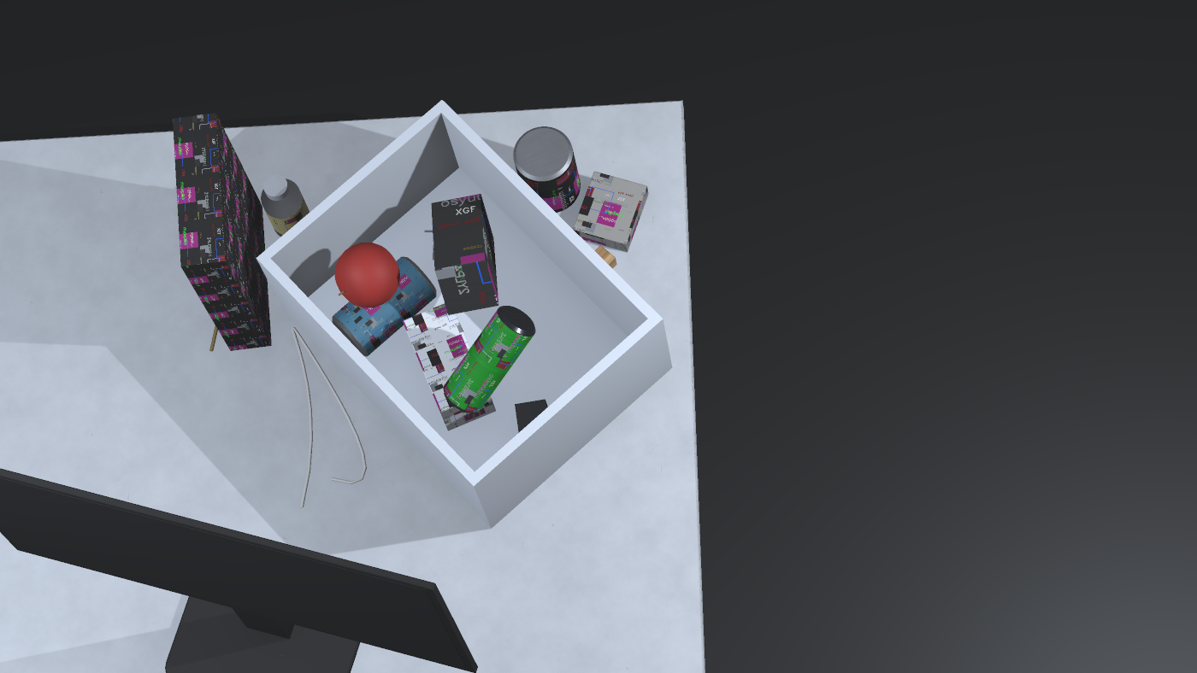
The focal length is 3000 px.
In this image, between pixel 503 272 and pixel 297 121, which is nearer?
pixel 503 272

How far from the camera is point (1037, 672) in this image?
4.175 metres

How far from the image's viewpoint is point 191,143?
354.5cm

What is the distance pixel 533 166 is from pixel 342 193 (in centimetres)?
24.0

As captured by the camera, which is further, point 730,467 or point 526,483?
point 730,467

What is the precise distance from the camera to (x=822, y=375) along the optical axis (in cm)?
435.7

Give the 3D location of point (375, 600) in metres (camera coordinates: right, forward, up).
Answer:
(-0.240, 3.227, -0.285)

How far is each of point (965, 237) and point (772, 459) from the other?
44.4 cm

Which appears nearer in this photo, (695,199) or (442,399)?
(442,399)

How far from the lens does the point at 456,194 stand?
12.477 feet

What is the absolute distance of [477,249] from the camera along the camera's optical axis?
3616mm

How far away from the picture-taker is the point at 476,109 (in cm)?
455.6

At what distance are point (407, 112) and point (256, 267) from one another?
0.896 m

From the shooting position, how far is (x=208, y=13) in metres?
4.655

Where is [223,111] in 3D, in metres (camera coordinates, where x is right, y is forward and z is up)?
(-0.575, 4.592, 0.345)

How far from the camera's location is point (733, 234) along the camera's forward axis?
14.588 ft

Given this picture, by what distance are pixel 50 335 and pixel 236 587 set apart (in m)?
0.581

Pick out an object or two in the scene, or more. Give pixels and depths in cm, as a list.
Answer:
- can [489, 359]: 355.1 cm
